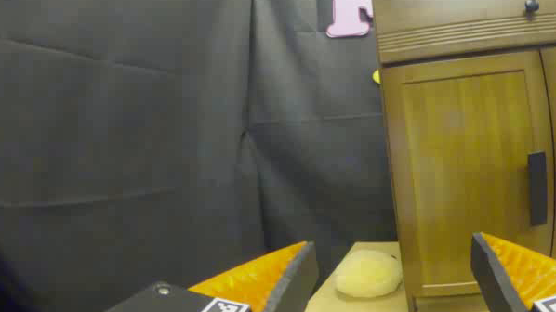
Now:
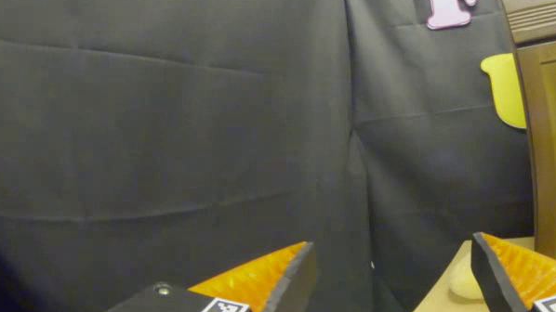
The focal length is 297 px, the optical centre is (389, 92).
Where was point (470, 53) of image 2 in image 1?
[364, 63]
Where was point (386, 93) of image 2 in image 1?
[279, 97]
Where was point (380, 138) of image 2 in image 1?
[272, 141]
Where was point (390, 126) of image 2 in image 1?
[281, 130]
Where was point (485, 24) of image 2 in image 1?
[381, 36]
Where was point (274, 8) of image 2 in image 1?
[182, 8]
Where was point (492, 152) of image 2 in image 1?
[377, 159]
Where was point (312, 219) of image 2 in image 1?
[206, 216]
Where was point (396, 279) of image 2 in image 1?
hidden
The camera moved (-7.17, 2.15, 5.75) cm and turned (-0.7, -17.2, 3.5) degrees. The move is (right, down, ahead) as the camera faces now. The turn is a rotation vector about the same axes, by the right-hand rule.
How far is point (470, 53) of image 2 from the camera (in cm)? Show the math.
Match in image 1: (364, 63)
Lens distortion: too large to triangulate
Depth: about 111.0 cm
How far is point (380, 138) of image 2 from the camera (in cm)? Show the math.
Match in image 1: (272, 141)
Lens distortion: too large to triangulate
Depth: about 114.0 cm
